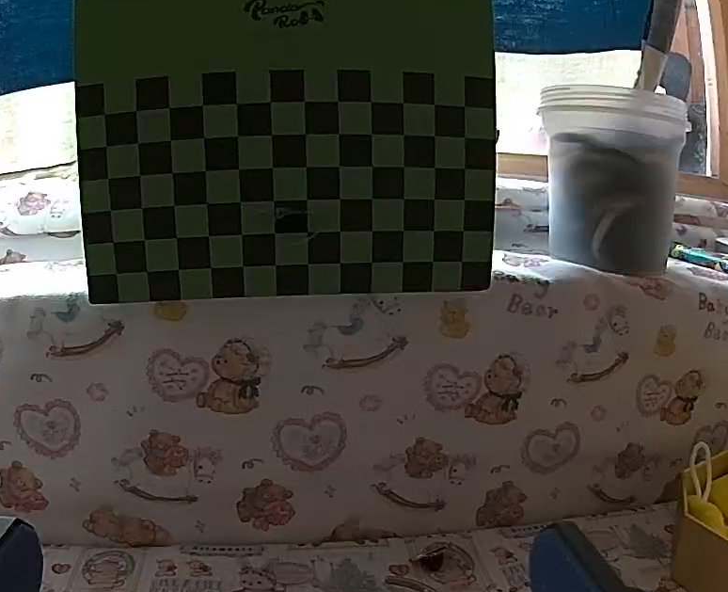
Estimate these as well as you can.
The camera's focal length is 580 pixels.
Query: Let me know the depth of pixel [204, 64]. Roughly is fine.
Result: About 0.21 m.
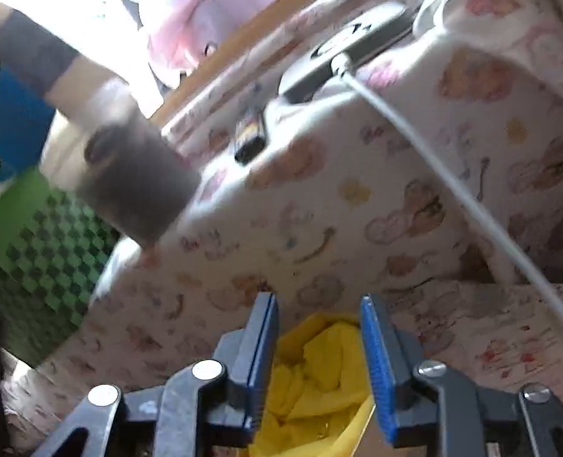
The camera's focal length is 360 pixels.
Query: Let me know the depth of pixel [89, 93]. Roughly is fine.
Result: About 0.21 m.
